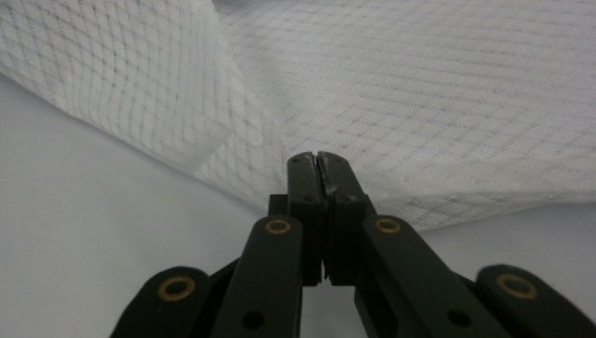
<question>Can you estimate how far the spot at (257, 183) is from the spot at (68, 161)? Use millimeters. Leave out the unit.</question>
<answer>110</answer>
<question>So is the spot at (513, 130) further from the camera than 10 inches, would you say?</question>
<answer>no</answer>
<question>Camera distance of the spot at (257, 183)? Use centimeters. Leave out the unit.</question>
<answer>13.2</answer>
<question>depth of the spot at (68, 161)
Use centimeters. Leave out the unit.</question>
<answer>16.2</answer>
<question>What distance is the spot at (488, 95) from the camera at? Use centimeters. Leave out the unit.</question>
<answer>14.6</answer>
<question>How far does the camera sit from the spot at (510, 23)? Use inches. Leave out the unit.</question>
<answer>5.9</answer>
